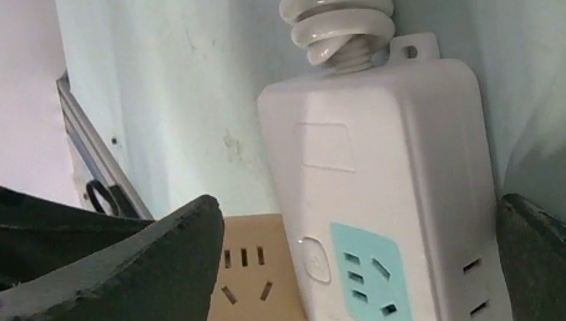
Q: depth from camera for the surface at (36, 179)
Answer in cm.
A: 77.9
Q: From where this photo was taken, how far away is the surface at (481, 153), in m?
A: 0.137
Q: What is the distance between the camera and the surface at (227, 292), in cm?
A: 20.6
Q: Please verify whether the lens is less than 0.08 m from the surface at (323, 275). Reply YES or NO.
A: NO
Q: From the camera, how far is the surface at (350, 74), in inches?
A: 6.0
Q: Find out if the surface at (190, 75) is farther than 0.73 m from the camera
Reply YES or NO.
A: NO
